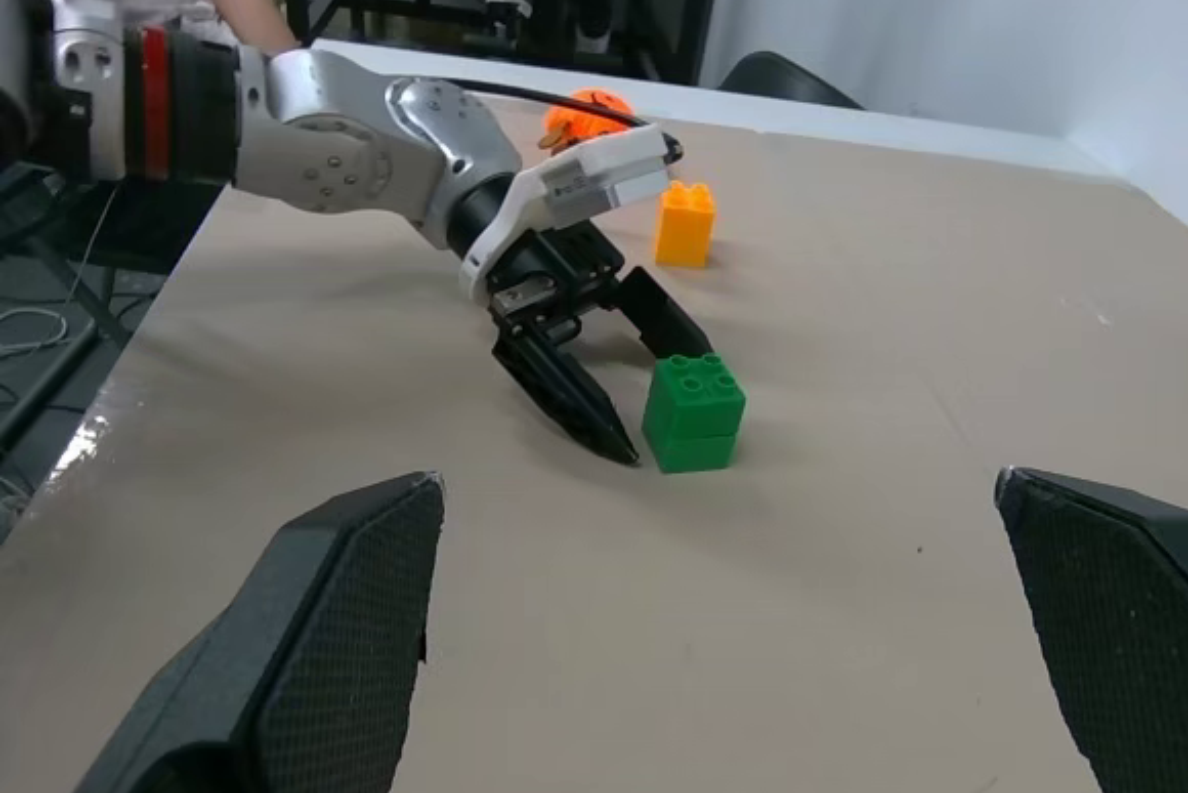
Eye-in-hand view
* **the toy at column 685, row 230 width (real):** 3cm.
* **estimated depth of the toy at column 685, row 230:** 47cm.
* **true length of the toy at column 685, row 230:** 5cm.
